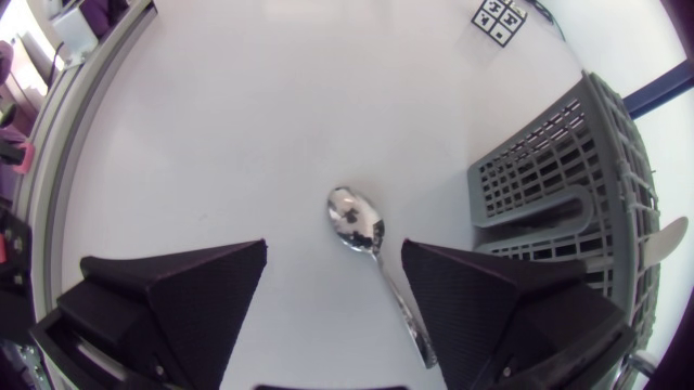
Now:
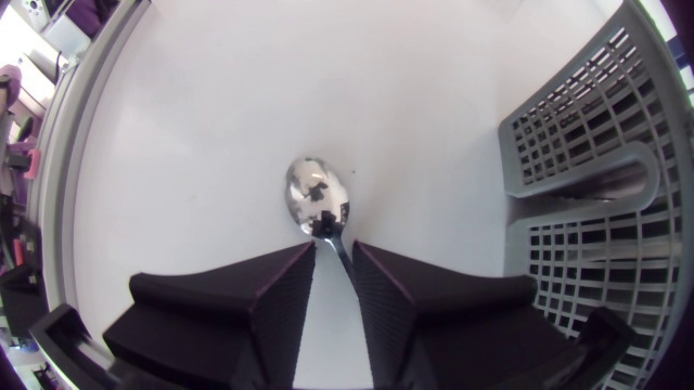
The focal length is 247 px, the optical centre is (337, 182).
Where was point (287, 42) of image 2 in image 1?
[295, 83]
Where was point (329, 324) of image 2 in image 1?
[327, 330]
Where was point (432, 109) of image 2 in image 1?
[414, 155]
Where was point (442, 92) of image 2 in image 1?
[424, 140]
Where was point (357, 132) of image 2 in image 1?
[353, 171]
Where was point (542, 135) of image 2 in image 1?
[504, 179]
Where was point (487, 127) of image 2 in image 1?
[458, 169]
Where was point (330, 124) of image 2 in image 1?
[331, 162]
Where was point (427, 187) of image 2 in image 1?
[408, 219]
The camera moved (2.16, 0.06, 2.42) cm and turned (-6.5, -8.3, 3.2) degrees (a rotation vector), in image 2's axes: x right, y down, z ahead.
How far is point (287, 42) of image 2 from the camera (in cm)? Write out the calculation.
In image 1: (295, 83)
Lens distortion: too large to triangulate
Depth by eye ≈ 14.2 cm
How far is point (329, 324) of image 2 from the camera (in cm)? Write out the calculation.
In image 1: (327, 330)
Lens distortion: too large to triangulate
Depth by eye ≈ 10.8 cm
